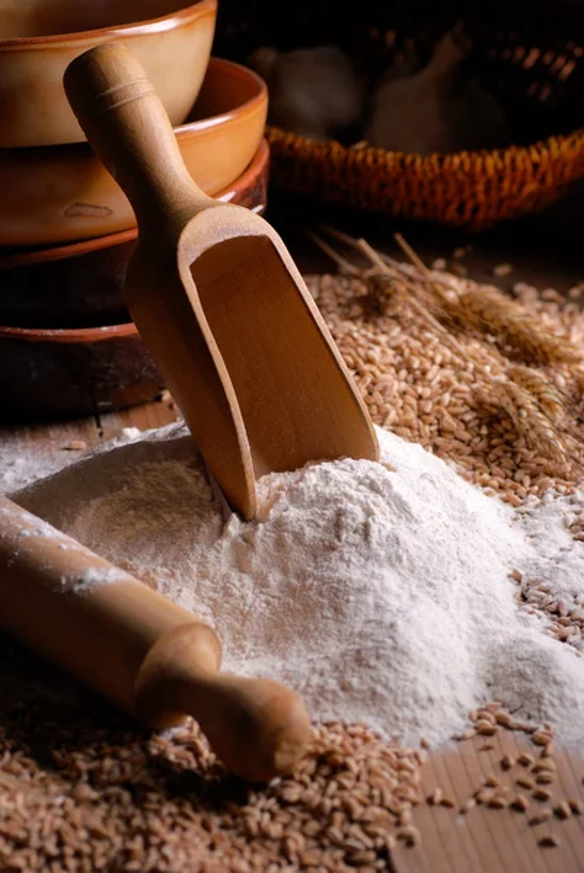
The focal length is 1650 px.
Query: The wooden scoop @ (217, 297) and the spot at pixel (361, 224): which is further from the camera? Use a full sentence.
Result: For the wooden scoop @ (217, 297) versus the spot at pixel (361, 224), the deeper object is the spot at pixel (361, 224).
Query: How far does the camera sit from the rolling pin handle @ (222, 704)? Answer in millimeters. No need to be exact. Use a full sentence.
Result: The rolling pin handle @ (222, 704) appears at a camera distance of 603 millimeters.
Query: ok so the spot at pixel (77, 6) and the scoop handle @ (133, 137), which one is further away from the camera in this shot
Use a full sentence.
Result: Measured from the camera, the farther of the spot at pixel (77, 6) and the scoop handle @ (133, 137) is the spot at pixel (77, 6).
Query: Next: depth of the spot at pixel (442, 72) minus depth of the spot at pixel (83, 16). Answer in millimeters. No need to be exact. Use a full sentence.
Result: Along the optical axis, the spot at pixel (442, 72) is offset behind the spot at pixel (83, 16) by 164 millimeters.
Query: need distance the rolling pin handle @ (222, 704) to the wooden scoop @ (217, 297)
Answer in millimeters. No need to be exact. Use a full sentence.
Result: A straight line from the rolling pin handle @ (222, 704) to the wooden scoop @ (217, 297) would be 217 millimeters long.
